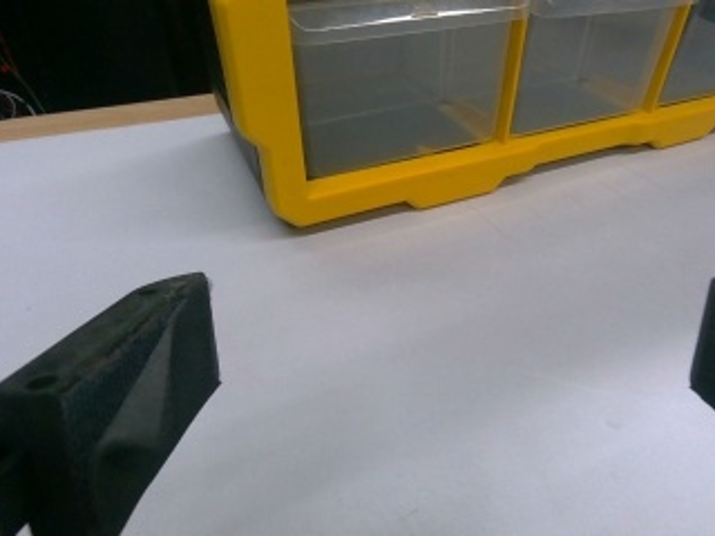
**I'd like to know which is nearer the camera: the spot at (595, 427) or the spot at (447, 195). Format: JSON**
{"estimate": "spot at (595, 427)"}

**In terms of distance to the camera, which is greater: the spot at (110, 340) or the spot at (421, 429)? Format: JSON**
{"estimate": "spot at (421, 429)"}

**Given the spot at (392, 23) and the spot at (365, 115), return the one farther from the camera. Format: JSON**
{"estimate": "spot at (365, 115)"}

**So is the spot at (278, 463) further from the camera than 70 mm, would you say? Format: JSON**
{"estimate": true}

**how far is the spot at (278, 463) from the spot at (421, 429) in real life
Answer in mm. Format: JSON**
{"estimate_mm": 48}

